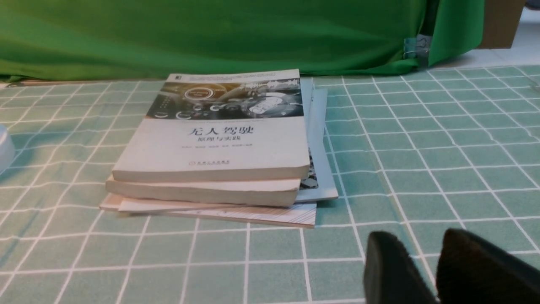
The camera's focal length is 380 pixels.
Prompt: Can you tell how far the spot at pixel (x=406, y=222) is from the camera, in cm?
Response: 33.1

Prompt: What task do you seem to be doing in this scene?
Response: I seem to be reaching towards a small pile of reading material on a table, perhaps to pick something up.

Prompt: Please report the distance between the lens and the spot at pixel (x=333, y=256). Report lengths in cm.
Response: 30.6

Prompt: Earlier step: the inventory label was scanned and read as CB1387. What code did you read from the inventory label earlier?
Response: The inventory label read CB1387.

Prompt: Please identify which of the books seen at (x=219, y=139) and the spot at pixel (x=105, y=146) is nearest the camera.
Response: books seen at (x=219, y=139)

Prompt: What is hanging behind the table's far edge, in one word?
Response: Fabric

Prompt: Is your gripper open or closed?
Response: My gripper's two dark fingertips look close together with only a narrow gap, so it seems nearly closed.

Prompt: I'm trying to tell which is farther from the camera, the spot at pixel (x=271, y=226) or the spot at pixel (x=46, y=47).
Response: spot at pixel (x=46, y=47)

